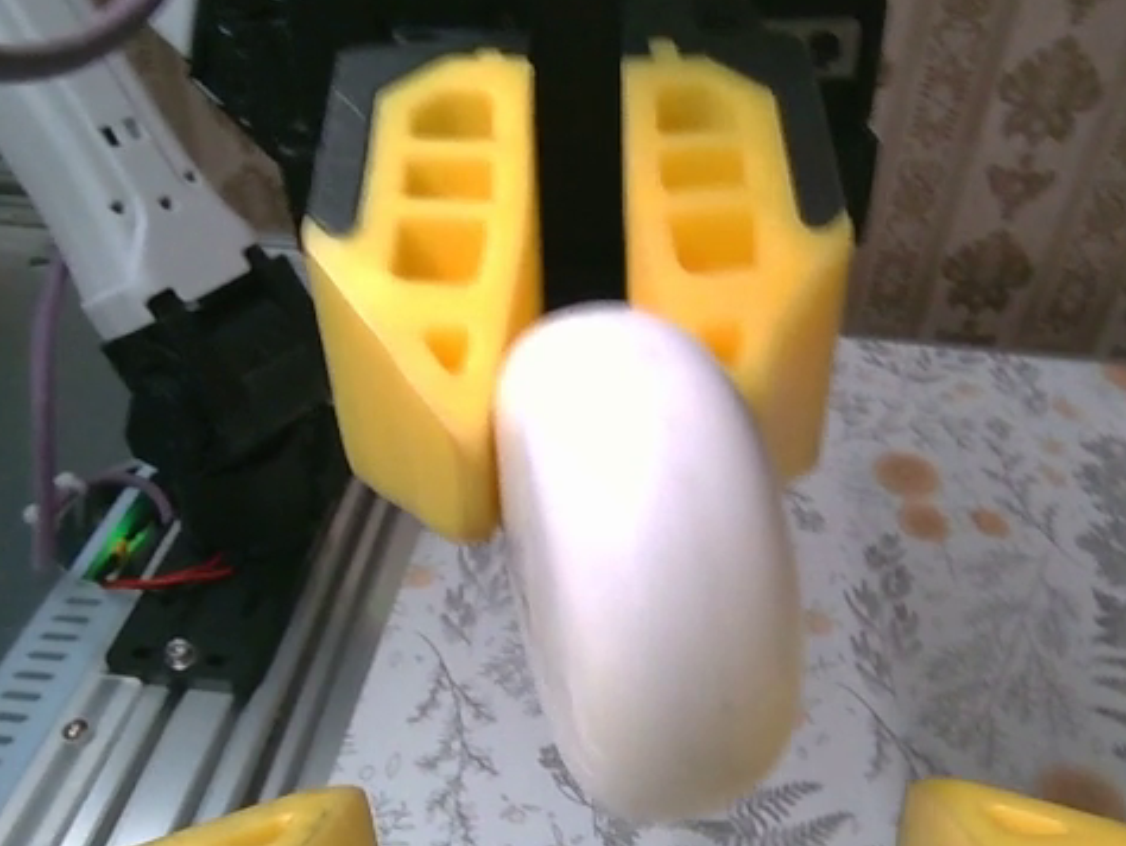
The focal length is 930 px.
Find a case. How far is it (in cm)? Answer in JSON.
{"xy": [647, 595], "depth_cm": 7.1}
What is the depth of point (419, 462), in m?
0.101
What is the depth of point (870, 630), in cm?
46.4
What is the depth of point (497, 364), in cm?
9.7
